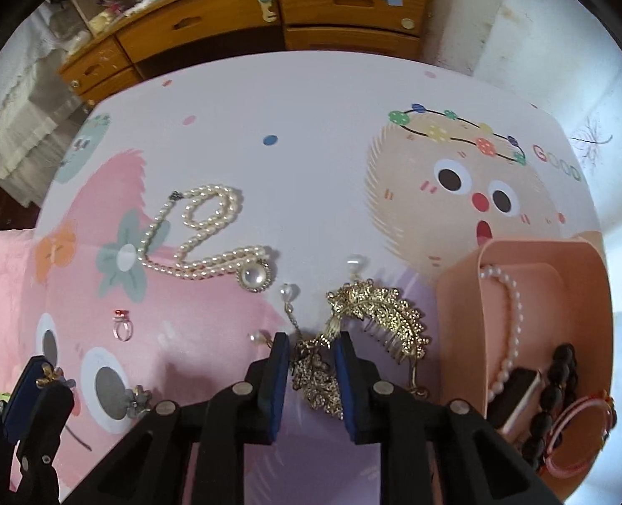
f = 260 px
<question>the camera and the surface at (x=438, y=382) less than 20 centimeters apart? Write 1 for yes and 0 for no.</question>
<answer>1</answer>
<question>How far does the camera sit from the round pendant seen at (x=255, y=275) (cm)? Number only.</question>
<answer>14.0</answer>
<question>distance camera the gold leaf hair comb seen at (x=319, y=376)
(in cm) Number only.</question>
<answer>12.1</answer>
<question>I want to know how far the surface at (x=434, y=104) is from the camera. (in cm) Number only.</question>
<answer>17.6</answer>
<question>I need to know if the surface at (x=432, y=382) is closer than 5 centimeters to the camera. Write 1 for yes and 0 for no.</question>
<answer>0</answer>
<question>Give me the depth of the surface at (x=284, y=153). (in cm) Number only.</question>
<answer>16.5</answer>
